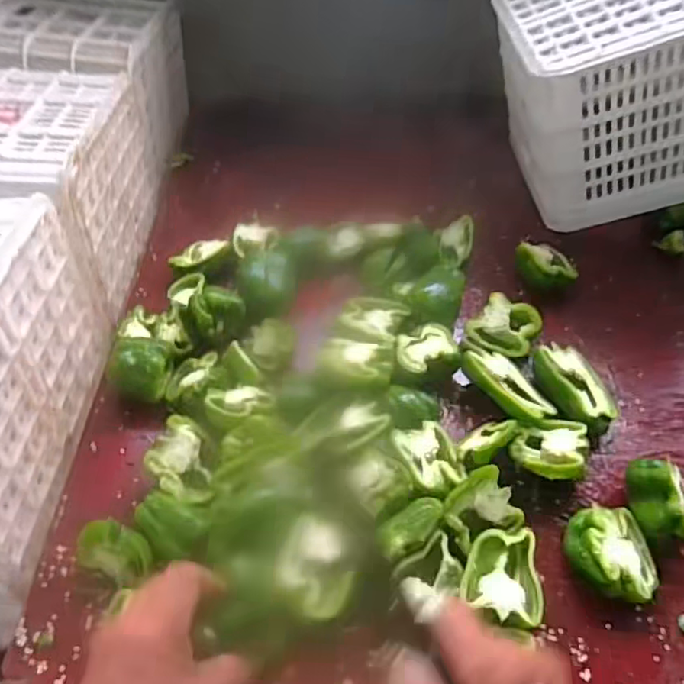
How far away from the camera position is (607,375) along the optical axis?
786 mm

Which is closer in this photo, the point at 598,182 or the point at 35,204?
the point at 35,204

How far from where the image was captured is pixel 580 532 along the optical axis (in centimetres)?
60.0

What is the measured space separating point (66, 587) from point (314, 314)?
1.510ft

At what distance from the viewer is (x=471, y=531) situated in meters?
0.614

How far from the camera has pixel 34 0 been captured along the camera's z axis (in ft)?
3.515

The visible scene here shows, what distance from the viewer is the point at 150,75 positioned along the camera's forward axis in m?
1.028

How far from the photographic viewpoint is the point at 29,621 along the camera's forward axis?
570 millimetres

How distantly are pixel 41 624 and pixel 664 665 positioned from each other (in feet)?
1.932

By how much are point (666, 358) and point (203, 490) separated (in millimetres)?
640

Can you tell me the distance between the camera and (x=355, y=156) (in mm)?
1134

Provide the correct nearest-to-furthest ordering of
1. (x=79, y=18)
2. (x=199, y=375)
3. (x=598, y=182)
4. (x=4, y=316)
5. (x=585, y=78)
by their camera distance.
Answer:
(x=4, y=316)
(x=199, y=375)
(x=585, y=78)
(x=598, y=182)
(x=79, y=18)

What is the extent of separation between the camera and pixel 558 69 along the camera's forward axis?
0.809 metres

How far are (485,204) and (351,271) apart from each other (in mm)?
291

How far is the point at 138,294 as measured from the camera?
89.8 cm

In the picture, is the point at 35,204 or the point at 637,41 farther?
the point at 637,41

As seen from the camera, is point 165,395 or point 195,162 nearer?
point 165,395

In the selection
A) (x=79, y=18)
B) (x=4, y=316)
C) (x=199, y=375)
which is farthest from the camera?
(x=79, y=18)

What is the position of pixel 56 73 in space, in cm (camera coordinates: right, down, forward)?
(-43.8, -41.1, 91.2)

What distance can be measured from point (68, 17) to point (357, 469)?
0.938m

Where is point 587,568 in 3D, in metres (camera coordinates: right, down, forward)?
(0.242, 0.223, 0.588)

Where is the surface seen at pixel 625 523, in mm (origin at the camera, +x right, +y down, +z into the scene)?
(292, 187, 614)

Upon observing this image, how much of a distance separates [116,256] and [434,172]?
1.879 ft
